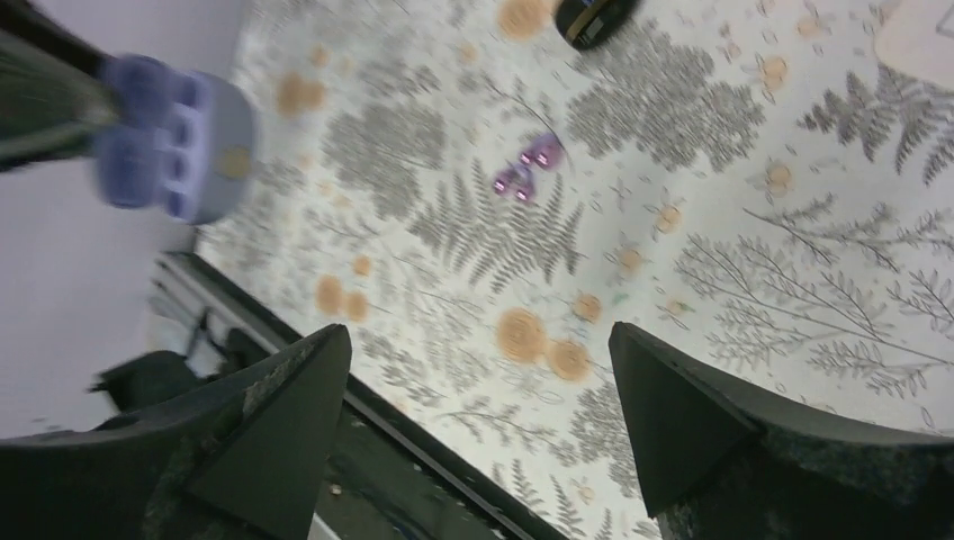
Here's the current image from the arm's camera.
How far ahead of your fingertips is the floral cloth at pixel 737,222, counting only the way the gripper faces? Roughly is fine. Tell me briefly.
The approach-axis offset between the TCP and the floral cloth at pixel 737,222 is 5 inches.

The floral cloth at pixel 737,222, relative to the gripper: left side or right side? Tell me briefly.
In this image, the floral cloth at pixel 737,222 sits on the gripper's right.

